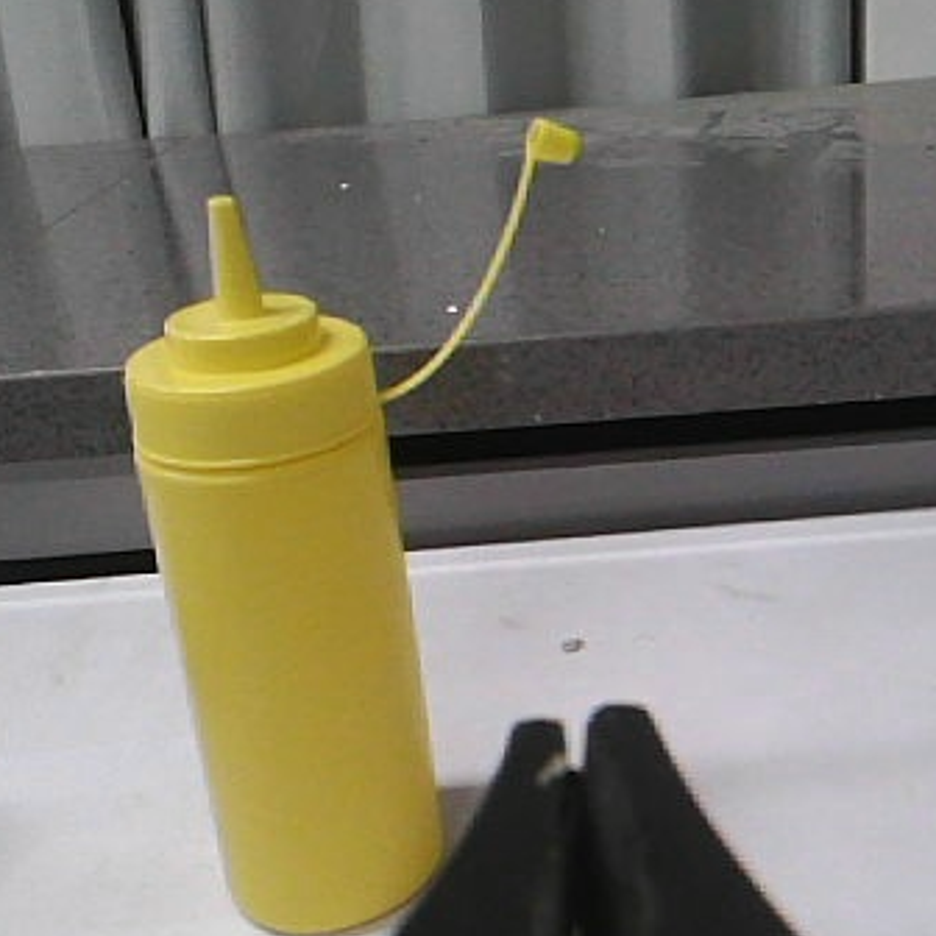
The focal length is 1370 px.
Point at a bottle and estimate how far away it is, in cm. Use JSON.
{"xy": [257, 416], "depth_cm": 32.3}
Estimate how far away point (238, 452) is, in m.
0.325
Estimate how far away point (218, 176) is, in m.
0.953
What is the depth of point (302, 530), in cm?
33.5
